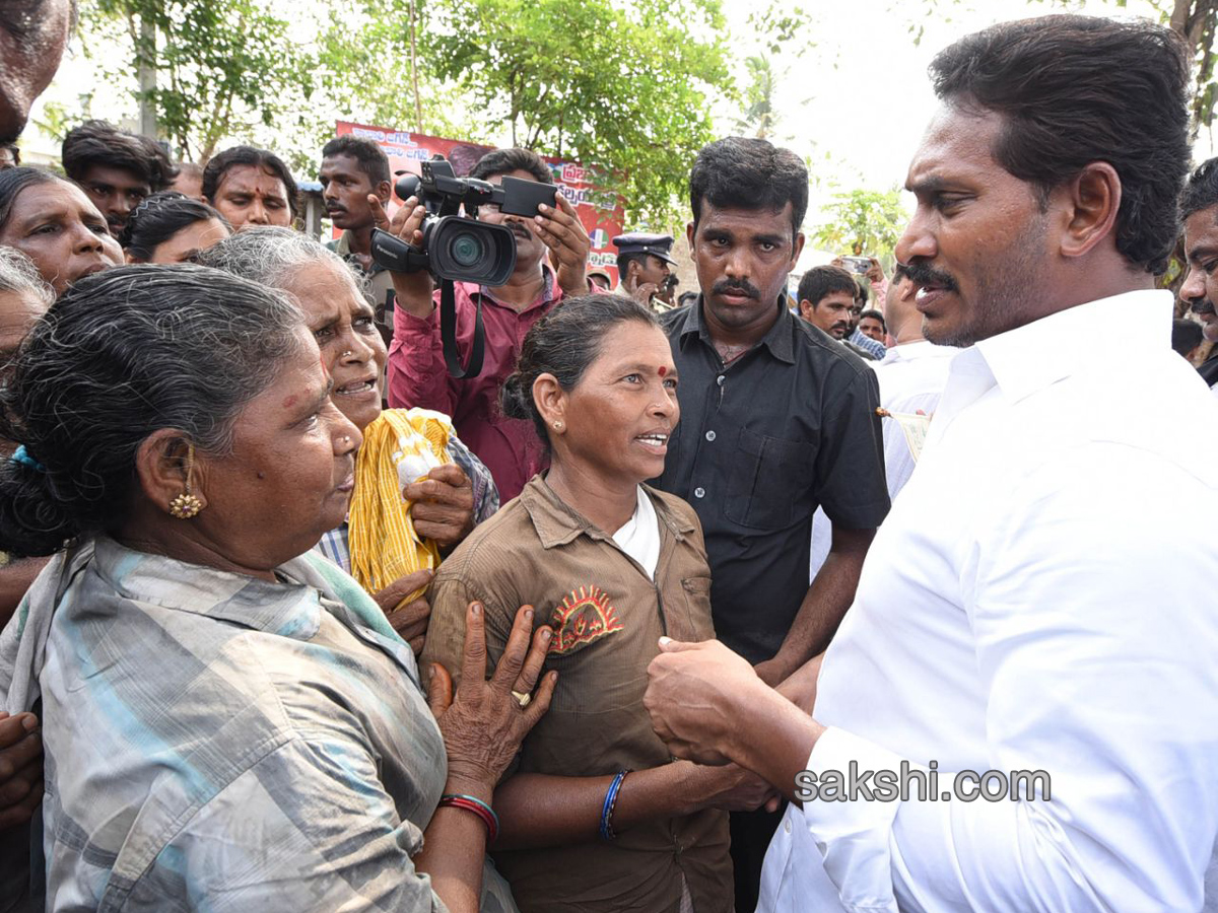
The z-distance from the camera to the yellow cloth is 1.48 m.
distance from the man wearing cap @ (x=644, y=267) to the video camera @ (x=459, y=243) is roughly 2.61 m
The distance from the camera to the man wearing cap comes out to 4.29 m.
